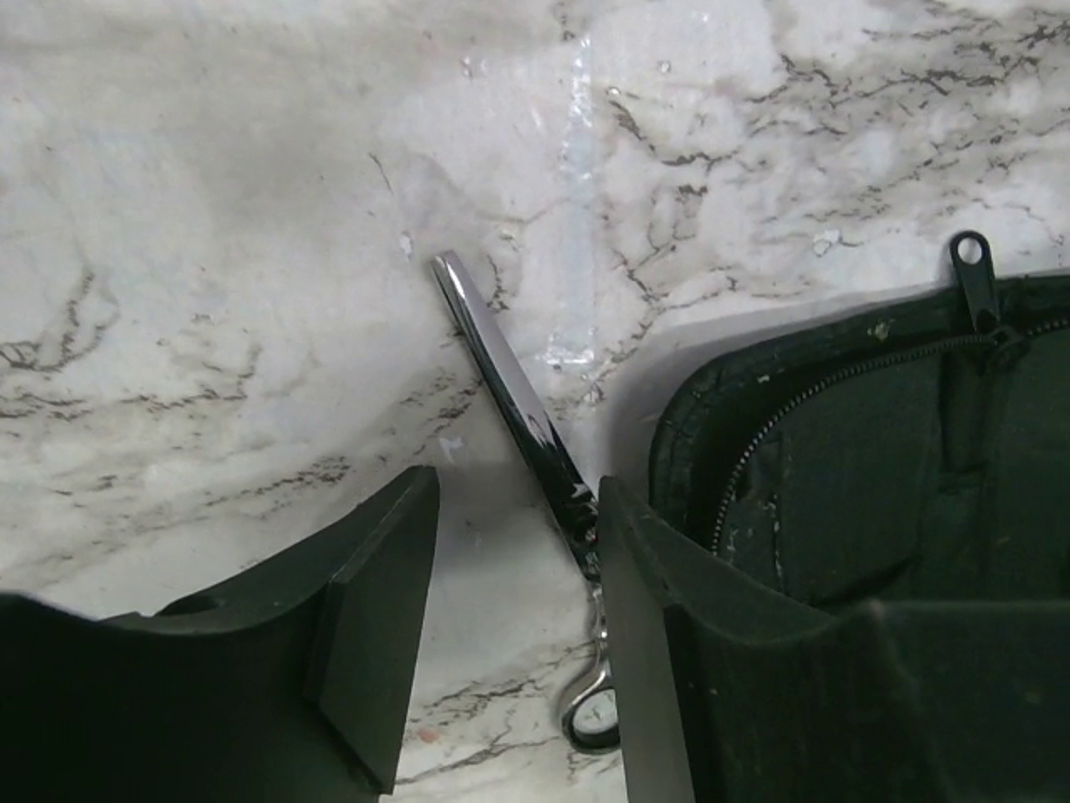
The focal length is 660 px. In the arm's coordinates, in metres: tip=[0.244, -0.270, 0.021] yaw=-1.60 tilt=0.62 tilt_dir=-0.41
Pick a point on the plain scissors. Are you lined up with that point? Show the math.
Plain scissors: pixel (589, 701)
Spot straight below the gripper: (504, 478)
Error right in the picture ≈ 0.023 m
Error up in the picture ≈ -0.072 m
Picture right, in the arm's axes = (cos(yaw), sin(yaw)) = (cos(-1.60), sin(-1.60)) = (-0.029, -1.000)
Picture up, in the arm's axes = (-sin(yaw), cos(yaw)) = (1.000, -0.029)
Move = error right · picture right + error up · picture up = 0.023 · (-0.029, -1.000) + (-0.072) · (1.000, -0.029) = (-0.073, -0.021) m
New position = tip + move = (0.244, -0.270) + (-0.073, -0.021) = (0.171, -0.291) m
Length of the move = √((-0.073)² + (-0.021)²) = 0.076 m
Lined up (within 0.02 m)? 0.076 ≥ 0.02, so no
